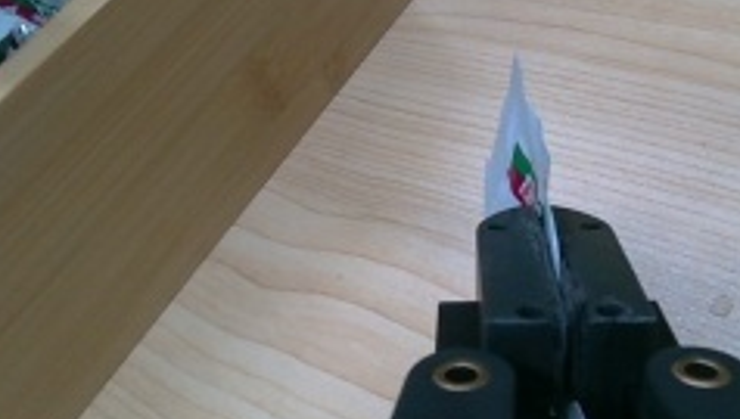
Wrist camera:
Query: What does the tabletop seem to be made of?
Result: It seems to be made of light wood or a wood-look material.
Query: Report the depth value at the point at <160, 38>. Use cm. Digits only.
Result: 18.3
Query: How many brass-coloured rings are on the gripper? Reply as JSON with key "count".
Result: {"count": 2}
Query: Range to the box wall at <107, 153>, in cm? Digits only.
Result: 18.2
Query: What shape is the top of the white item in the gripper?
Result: It narrows to a point at the top.
